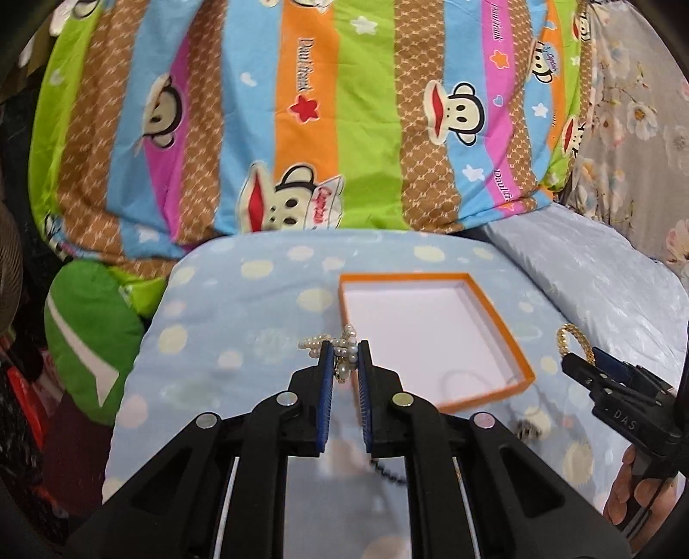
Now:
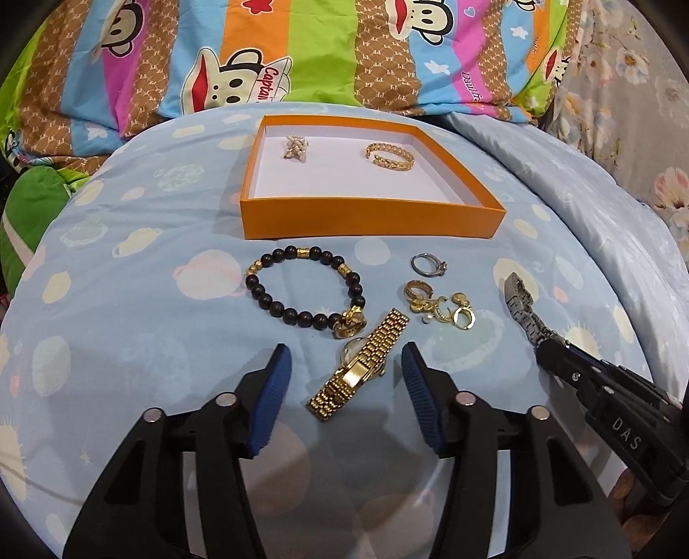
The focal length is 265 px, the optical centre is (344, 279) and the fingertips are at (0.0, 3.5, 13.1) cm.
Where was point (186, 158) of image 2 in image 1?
[270, 318]
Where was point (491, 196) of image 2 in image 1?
[526, 359]
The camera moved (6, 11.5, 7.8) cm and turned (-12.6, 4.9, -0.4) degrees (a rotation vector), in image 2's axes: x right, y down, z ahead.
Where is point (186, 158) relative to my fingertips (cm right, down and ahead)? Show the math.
In image 1: (270, 318)
Lens distortion: too large to triangulate
Estimated depth ≈ 23.8 cm
Right of the camera ≈ -17.9 cm
Down from the camera ≈ -13.7 cm
From the fingertips = (right, down, depth) - fingertips = (-17.9, -13.7, 23.8) - (0.0, 3.5, 13.1) = (-17.9, -17.2, 10.7) cm
Is that point where the fingertips would close? no
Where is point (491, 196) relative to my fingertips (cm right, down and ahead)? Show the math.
In image 1: (526, 359)
Lens distortion: too large to triangulate
Estimated depth ≈ 20.3 cm
Right of the camera ≈ 13.2 cm
Down from the camera ≈ -7.5 cm
From the fingertips = (right, down, depth) - fingertips = (13.2, -7.5, 20.3) - (0.0, 3.5, 13.1) = (13.2, -11.0, 7.2) cm
Is that point where the fingertips would close? no
